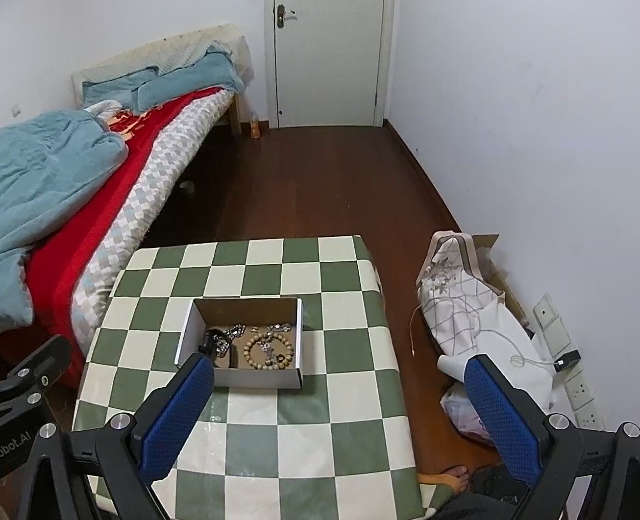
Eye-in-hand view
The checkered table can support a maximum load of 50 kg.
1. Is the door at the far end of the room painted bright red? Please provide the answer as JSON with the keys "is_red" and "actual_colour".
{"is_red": false, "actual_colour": "white"}
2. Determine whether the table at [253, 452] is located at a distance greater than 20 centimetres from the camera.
yes
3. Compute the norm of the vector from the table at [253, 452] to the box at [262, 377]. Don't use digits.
eleven centimetres
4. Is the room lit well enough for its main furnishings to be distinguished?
Yes, the room is sufficiently lit for its main furnishings to be clearly distinguished.
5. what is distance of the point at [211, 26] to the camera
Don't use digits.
one hundred sixty-one centimetres
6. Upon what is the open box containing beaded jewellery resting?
On the checkered table
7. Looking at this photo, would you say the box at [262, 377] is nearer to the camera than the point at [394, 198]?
yes
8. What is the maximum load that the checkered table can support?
The checkered table can support a maximum load of 50 kg.
